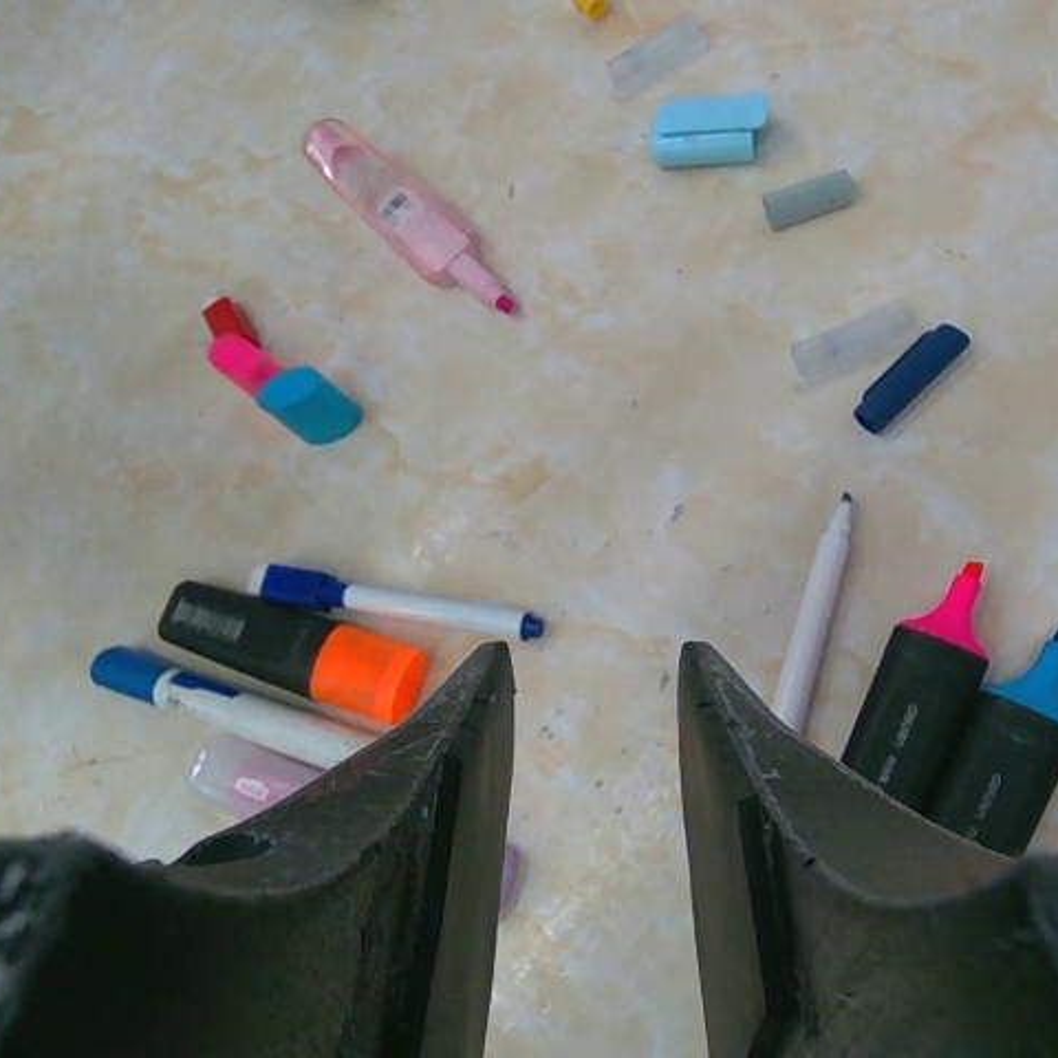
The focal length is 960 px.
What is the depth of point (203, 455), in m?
0.377
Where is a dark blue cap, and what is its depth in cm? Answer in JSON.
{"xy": [911, 375], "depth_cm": 30.2}
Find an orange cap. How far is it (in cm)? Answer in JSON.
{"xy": [371, 671], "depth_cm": 30.9}
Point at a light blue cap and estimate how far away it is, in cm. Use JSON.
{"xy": [708, 126], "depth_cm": 34.6}
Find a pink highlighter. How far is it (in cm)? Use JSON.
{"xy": [384, 192], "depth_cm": 37.7}
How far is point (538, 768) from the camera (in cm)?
30.2
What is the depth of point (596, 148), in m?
0.377
